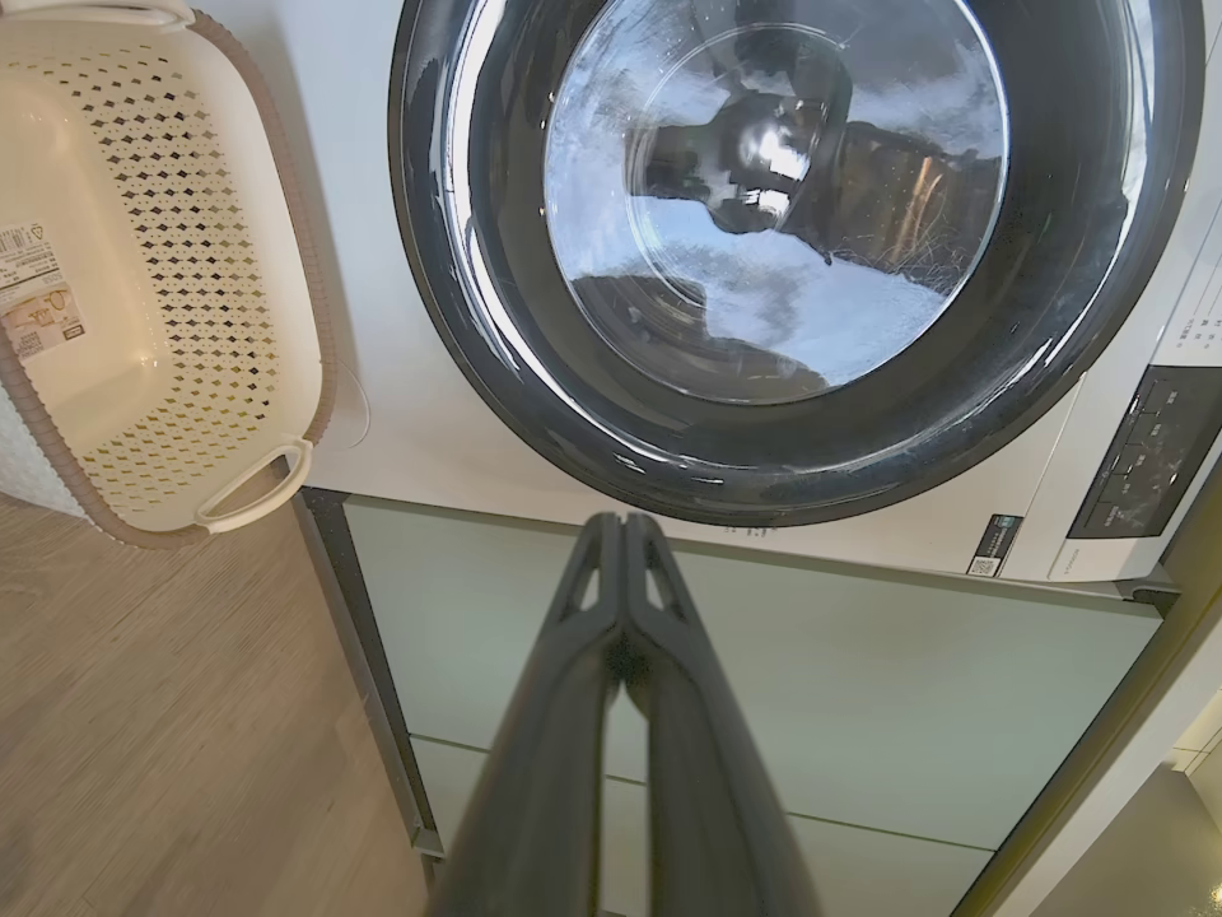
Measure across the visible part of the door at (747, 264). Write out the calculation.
Real size ~ 48.7 cm
Edge pixels: (410, 264), (1155, 264)
Size in the image = 1155 - 410 = 745 px
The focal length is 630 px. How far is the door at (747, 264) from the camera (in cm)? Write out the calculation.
Distance from the camera = focal length * real size / size in the image = 630 * 48.7 / 745 = 41.2 cm
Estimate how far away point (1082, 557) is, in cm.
52.8
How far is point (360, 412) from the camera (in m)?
0.593
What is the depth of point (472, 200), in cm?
43.4
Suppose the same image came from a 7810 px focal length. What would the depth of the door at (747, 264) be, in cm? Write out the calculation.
Distance from the camera = focal length * real size / size in the image = 7810 * 48.7 / 745 = 510.5 cm
